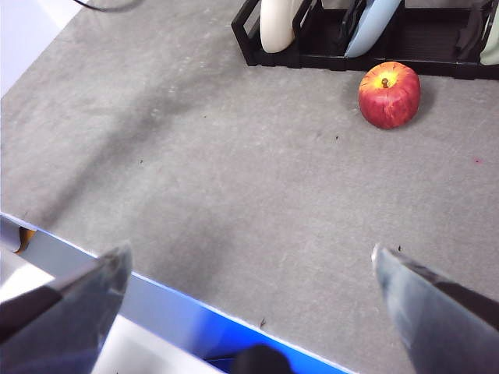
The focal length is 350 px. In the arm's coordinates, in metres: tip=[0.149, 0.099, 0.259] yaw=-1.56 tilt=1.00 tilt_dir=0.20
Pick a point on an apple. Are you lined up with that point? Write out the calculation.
Apple: at (391, 87)
Going straight down, the gripper lands at: (325, 359)
Error right in the picture: about 0.108 m
Error up in the picture: about 0.262 m
Picture right, in the arm's axes = (cos(yaw), sin(yaw)) = (cos(-1.56), sin(-1.56)) = (0.011, -1.000)
Picture up, in the arm's axes = (-sin(yaw), cos(yaw)) = (1.000, 0.011)
Move = error right * picture right + error up * picture up = 0.108 * (0.011, -1.000) + 0.262 * (1.000, 0.011) = (0.263, -0.105) m
Target = tip + move = (0.149, 0.099) + (0.263, -0.105) = (0.412, -0.006) m
Distance to move = sqrt(0.263^2 + (-0.105)^2) = 0.283 m
Lined up (within 0.02 m)? 0.283 >= 0.02, so no
